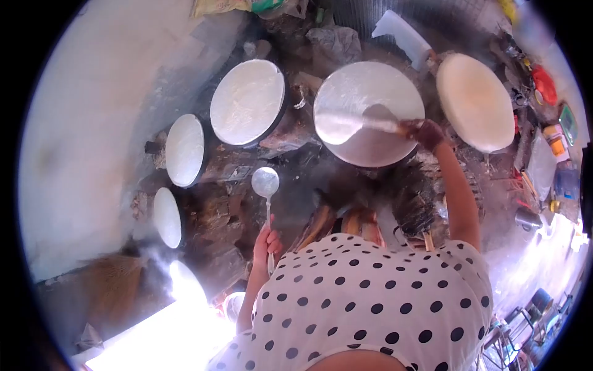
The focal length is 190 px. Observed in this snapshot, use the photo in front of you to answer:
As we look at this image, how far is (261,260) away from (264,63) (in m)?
0.72

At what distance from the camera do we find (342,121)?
0.57 meters

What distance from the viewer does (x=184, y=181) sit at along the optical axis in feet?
2.66

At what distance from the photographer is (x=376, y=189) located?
125.7 centimetres

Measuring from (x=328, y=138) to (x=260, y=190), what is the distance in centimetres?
27.9

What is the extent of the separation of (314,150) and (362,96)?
2.962 feet

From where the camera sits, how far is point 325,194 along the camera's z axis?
142.0 centimetres

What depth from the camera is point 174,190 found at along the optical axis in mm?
956

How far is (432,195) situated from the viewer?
569mm

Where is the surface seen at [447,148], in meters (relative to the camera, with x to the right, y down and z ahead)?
(0.352, -0.105, 0.368)

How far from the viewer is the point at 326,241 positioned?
444mm

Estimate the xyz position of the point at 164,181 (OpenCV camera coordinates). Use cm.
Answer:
(-119.6, -7.0, 124.9)

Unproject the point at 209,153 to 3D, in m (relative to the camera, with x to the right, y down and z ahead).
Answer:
(-0.464, -0.173, 0.802)

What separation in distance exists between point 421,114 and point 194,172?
96.2 cm

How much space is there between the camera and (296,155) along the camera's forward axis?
59.23 inches

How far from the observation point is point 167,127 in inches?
43.43

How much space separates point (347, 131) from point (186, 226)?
102.0 cm
